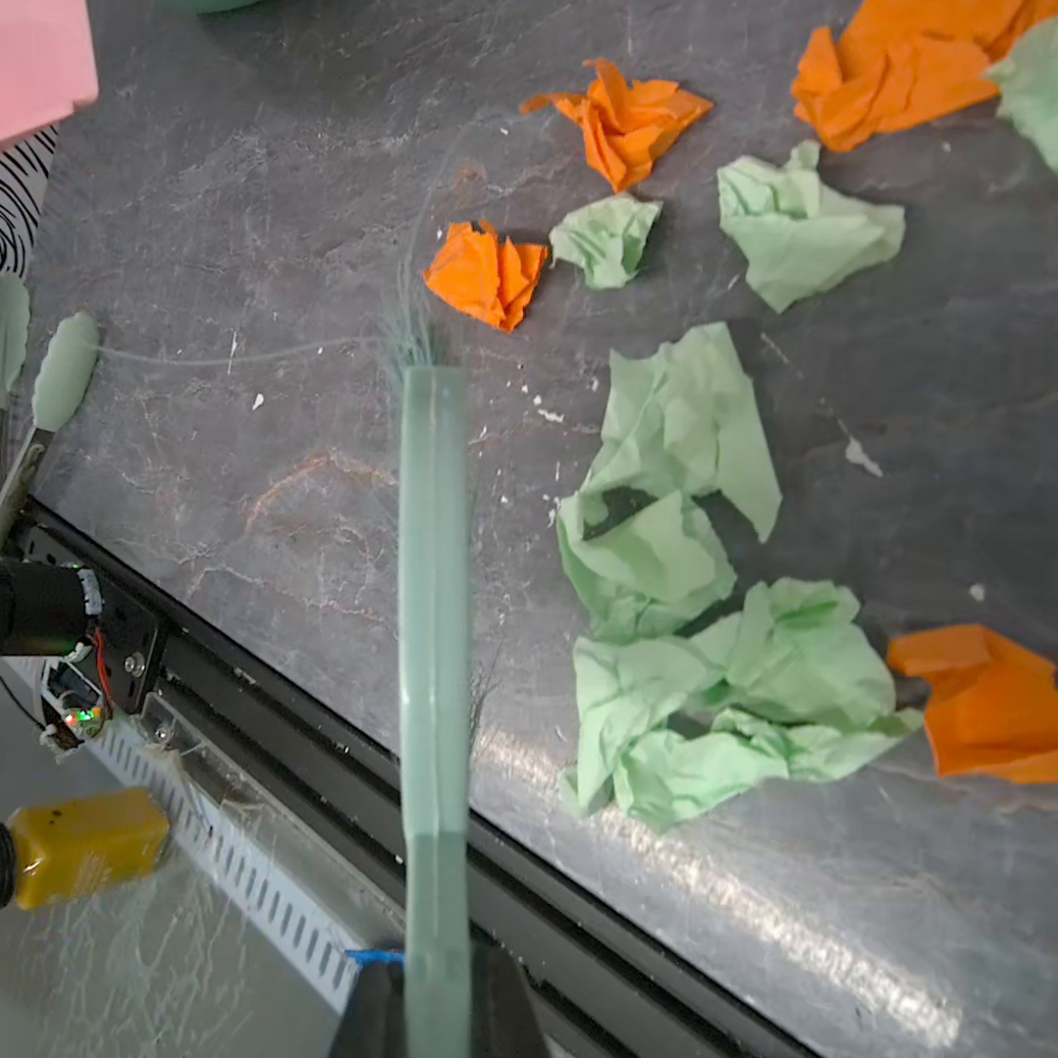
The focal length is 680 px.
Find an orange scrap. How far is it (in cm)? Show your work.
Pixel: (1013, 711)
Edges: (1005, 779), (1017, 643)
Size in the image = sqrt((1017 - 1005)^2 + (779 - 643)^2) = 137 px
Actual size ≈ 3.9 cm
Depth = focal length * actual size / size in the image = 680 * 3.9 / 137 = 19.4 cm
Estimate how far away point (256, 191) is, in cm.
44.5
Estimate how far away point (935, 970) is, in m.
0.22
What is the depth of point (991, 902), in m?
0.21
